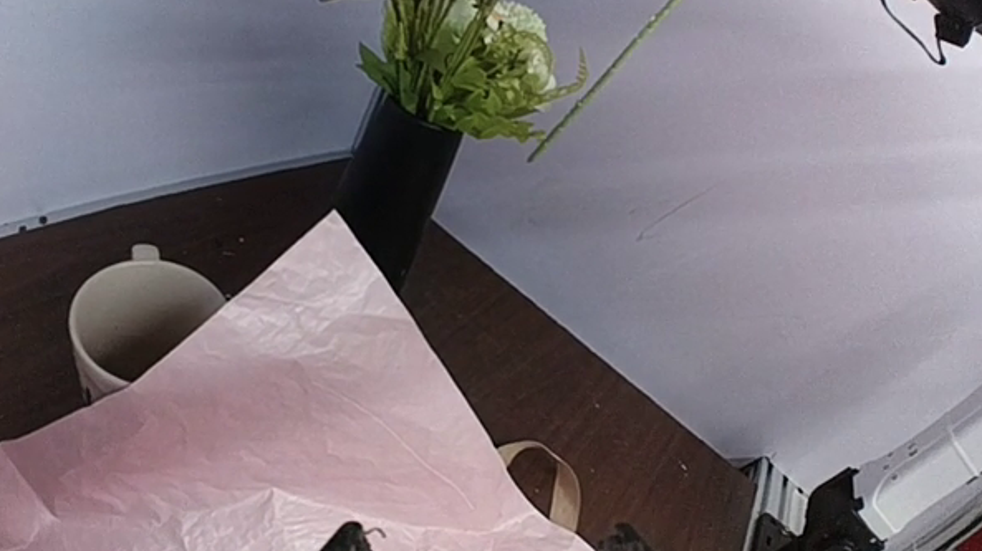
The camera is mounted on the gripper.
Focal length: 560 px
**If this scene were split into depth-ordered layers for compositing, would the layer for the vase sit below the layer for the cream mug?
(a) no (b) yes**
(b)

**Would you be wrong to say the cream mug is in neither the centre nor the right of the picture?
(a) yes (b) no**
(b)

**Does moving the vase rightward, as the camera sees it, eat into the gap between it and the cream mug?
(a) no (b) yes**
(a)

**Which word, left or right, makes 'the vase is not to the ___ of the gripper' false from the camera's view?
(a) right (b) left**
(b)

